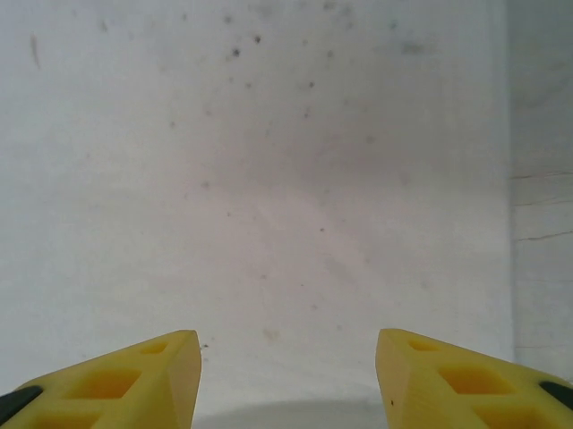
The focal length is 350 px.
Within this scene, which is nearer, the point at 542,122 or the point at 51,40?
the point at 542,122

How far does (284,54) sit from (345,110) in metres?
0.037

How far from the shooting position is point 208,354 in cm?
18.0

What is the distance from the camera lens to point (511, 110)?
140 millimetres

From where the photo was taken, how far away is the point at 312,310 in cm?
16.7

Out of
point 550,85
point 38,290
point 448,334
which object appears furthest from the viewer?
point 38,290

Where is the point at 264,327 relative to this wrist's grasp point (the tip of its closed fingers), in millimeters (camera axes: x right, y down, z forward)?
(-10, 20, 79)

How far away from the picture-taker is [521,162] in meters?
0.142

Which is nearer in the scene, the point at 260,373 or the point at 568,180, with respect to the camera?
the point at 568,180

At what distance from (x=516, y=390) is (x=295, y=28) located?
5.82 inches

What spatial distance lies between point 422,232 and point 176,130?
0.122 metres

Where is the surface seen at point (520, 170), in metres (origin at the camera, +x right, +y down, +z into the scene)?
(0.097, -0.019, 0.142)

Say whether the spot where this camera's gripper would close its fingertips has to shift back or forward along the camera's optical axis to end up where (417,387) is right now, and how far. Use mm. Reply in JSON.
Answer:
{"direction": "back", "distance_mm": 27}

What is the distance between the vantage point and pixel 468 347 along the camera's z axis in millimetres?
156

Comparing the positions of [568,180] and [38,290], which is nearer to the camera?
[568,180]

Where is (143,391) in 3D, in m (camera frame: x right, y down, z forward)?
(-0.025, 0.031, 0.062)

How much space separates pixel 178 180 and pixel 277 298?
7.4 centimetres

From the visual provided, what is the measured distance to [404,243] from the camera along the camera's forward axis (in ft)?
0.508

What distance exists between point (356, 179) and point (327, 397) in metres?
0.107

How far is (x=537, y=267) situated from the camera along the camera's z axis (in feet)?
0.479

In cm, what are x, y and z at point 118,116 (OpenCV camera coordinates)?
(-8.0, -4.9, 17.2)

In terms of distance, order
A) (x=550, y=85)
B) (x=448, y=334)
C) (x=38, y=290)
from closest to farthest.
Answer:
(x=550, y=85)
(x=448, y=334)
(x=38, y=290)

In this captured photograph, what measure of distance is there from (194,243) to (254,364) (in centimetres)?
6.8

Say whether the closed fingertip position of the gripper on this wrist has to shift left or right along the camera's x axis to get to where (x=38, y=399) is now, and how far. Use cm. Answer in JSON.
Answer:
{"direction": "left", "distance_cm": 4.4}

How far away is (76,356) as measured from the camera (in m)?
0.194

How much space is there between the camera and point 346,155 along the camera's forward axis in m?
0.154

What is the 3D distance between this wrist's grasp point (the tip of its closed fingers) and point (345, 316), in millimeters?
78
